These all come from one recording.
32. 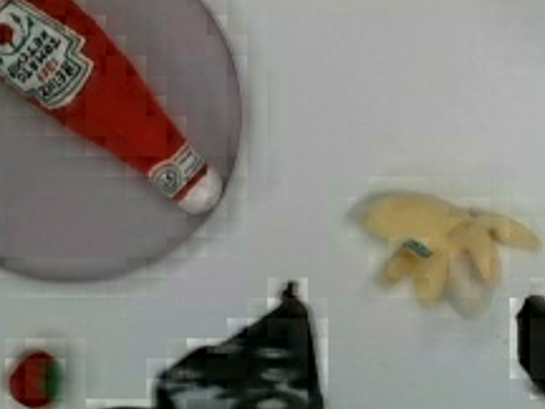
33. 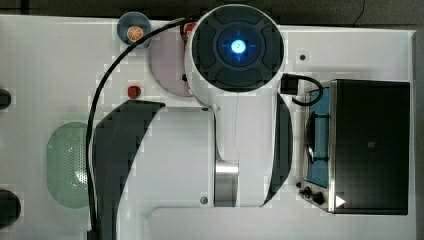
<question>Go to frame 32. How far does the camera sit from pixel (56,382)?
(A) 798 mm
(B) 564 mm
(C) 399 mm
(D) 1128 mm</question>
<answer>B</answer>
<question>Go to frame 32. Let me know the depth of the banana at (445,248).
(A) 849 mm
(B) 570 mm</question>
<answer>B</answer>
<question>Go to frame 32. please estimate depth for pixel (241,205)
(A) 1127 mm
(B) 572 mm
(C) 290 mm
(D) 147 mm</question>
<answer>B</answer>
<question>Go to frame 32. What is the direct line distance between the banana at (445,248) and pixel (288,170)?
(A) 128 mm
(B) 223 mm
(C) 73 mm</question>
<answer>A</answer>
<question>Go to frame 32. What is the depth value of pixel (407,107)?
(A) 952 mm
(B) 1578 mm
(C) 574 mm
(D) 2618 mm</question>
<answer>C</answer>
